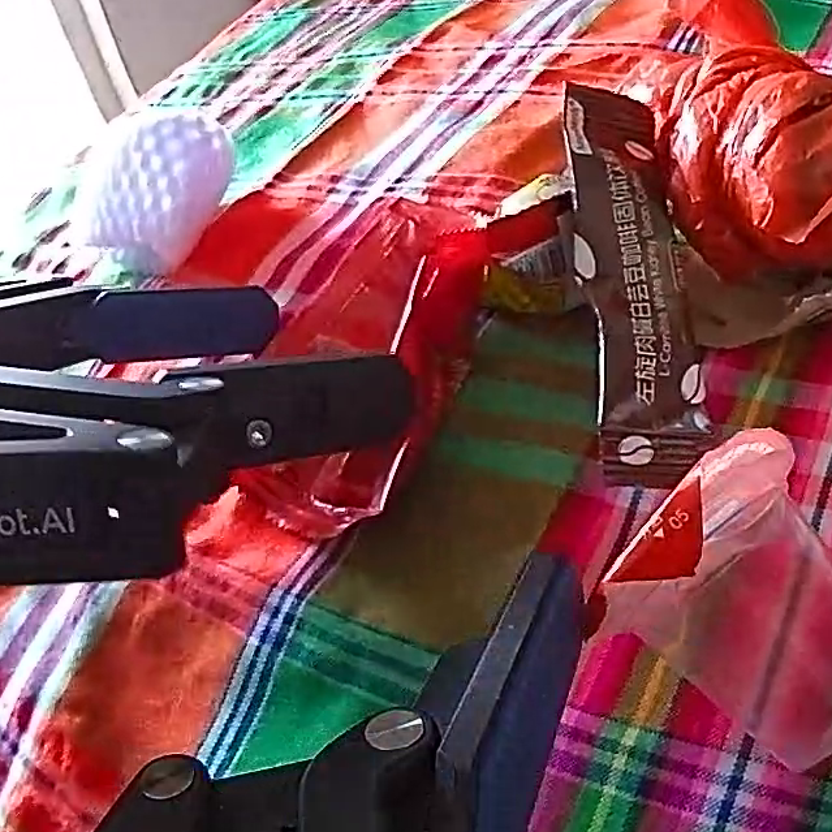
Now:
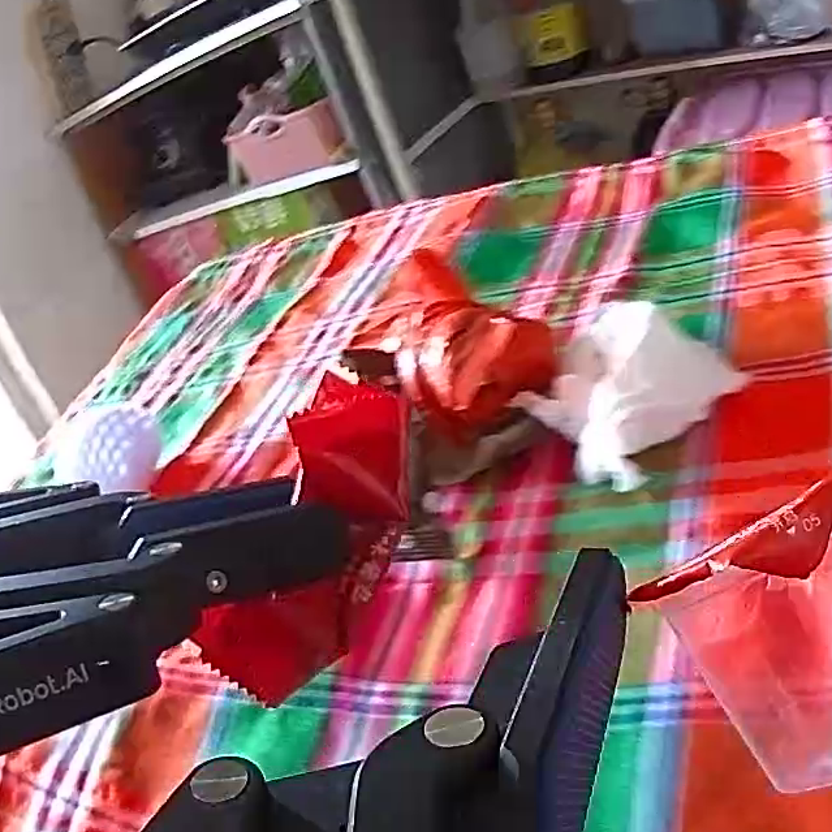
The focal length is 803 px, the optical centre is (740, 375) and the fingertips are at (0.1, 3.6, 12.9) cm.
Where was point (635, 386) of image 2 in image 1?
out of view
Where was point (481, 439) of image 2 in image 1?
[796, 292]
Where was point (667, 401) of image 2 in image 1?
out of view
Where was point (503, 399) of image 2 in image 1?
out of view
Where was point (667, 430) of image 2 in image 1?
out of view
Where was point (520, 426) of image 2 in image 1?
out of view
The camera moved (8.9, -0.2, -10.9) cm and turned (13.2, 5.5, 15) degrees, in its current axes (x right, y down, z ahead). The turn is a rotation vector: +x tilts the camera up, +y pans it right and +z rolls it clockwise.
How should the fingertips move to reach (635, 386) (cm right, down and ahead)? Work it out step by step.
Same point in image 1: out of view, so can't triangulate
Depth by eye ≈ 25.2 cm
Right of the camera = (x - centre x) * depth / focal length = (635 - 740) * 25.2 / 803 = -3.3 cm
Down from the camera = (y - centre y) * depth / focal length = (386 - 375) * 25.2 / 803 = 0.3 cm
Offset = (right, down, depth) - fingertips = (-3.3, 0.3, 25.2) - (0.1, 3.6, 12.9) = (-3.4, -3.3, 12.3) cm
If I closed now, would that point be between the fingertips? no
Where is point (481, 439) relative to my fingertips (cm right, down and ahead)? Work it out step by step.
Same point in image 1: (796, 292)
Lens distortion: small
Corrected for the turn = (796, 292) rotated by (-13.2, -5.5, -15) degrees = (720, 474)
Shift in x = 720 - 481 = 239 px
Pixels from centre = 720 - 740 = -20 px
Depth = (focal length * move right - pixels from centre * move ahead) / shift = (803 * 8.9 - (-20) * (-10.9)) / 239 = (7146.7 - 218) / 239 = 6928.7 / 239 = 29.0 cm
Right of the camera ≈ -9.7 cm
Down from the camera ≈ 2.4 cm
Offset = (right, down, depth) - fingertips = (-9.7, 2.4, 29.0) - (0.1, 3.6, 12.9) = (-9.8, -1.2, 16.1) cm
If I closed now, would that point be between the fingertips? no
